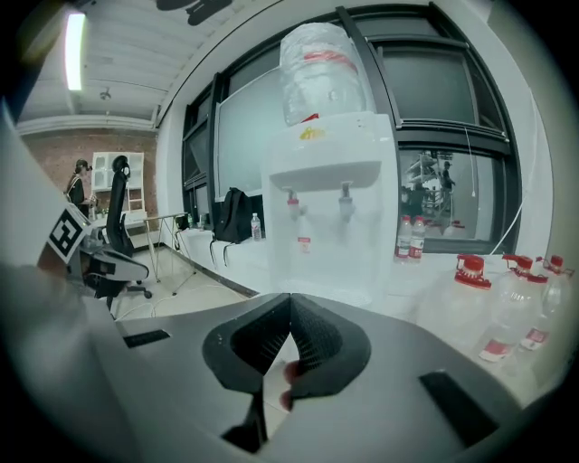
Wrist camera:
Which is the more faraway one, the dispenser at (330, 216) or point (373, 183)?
the dispenser at (330, 216)
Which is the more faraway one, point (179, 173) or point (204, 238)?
point (179, 173)
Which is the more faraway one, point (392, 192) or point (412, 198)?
point (412, 198)
